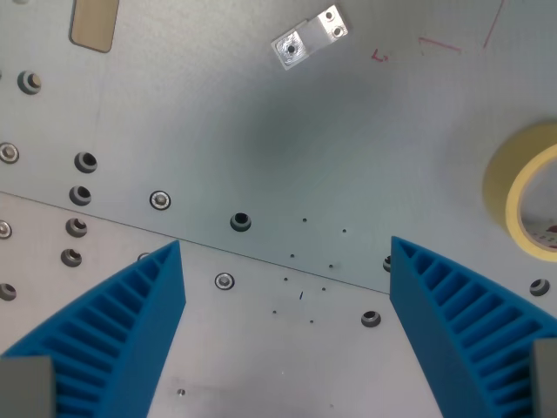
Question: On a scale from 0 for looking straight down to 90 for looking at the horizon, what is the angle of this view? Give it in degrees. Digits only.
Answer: 23

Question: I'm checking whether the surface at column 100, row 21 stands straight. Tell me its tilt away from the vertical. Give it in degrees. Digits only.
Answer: 88

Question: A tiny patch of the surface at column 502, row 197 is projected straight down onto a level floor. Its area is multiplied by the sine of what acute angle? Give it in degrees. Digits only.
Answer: 1

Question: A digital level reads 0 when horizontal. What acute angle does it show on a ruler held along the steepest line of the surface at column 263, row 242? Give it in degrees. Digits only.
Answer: 0

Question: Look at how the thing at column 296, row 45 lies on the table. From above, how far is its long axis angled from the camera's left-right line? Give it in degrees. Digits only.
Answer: 30

